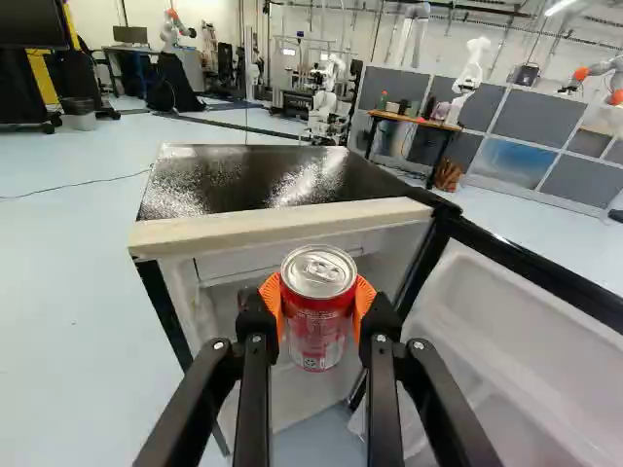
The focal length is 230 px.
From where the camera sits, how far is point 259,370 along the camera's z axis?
0.361ft

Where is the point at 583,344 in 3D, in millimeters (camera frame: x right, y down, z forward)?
(337, 129, 290)

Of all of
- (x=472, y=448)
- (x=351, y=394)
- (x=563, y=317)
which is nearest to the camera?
(x=472, y=448)

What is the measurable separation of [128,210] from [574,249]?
3805 millimetres

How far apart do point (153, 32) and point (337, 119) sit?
18.951ft

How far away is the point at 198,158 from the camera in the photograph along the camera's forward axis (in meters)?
0.472

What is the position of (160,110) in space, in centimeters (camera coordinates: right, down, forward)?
(-316.0, -263.3, 449.7)

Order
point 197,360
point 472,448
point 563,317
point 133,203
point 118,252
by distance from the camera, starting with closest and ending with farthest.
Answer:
point 472,448, point 197,360, point 563,317, point 118,252, point 133,203

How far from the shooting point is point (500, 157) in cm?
305.8

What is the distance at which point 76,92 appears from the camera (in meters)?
2.994

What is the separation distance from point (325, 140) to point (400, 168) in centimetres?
131.3

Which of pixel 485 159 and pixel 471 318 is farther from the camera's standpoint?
pixel 485 159

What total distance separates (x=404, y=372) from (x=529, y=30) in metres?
9.186

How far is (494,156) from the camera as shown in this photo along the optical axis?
121.07 inches

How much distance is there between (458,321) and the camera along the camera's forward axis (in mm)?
419

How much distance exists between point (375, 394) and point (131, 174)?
9.078 feet

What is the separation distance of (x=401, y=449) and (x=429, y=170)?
3880mm

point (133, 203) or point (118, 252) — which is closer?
point (118, 252)

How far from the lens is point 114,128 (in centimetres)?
318.3

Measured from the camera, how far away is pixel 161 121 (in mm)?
3862

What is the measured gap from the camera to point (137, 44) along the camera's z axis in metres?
4.716

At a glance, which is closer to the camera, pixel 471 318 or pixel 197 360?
pixel 197 360

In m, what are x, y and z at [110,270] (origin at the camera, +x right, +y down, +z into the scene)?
(-1.083, 0.134, 1.181)
